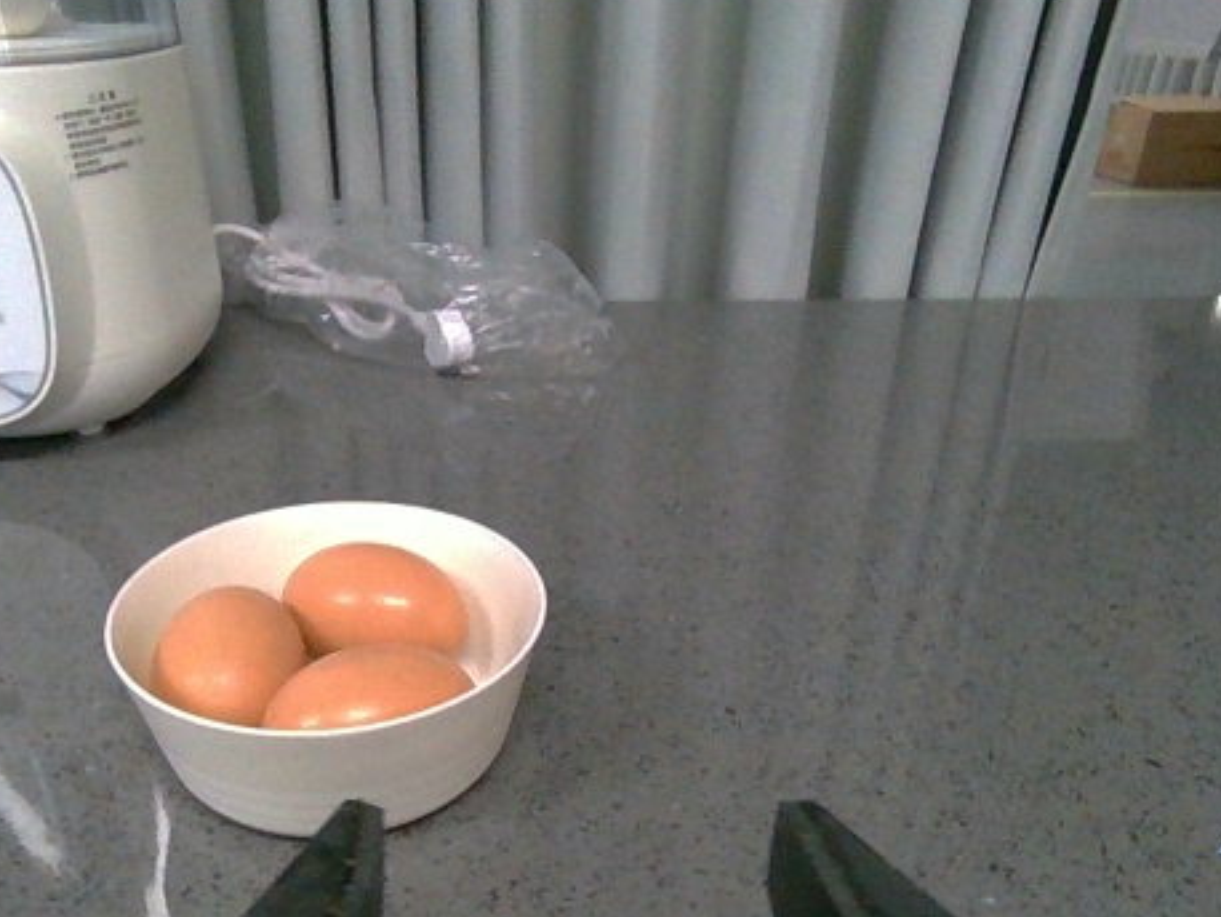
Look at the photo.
If only the left half of the picture were blacked out, would the egg at x=366, y=683 be mostly blacked out too?
Answer:
Yes.
Could the gripper sweep through the whole right half of the photo and hit the part of the white bowl at x=275, y=779?
Answer:
No.
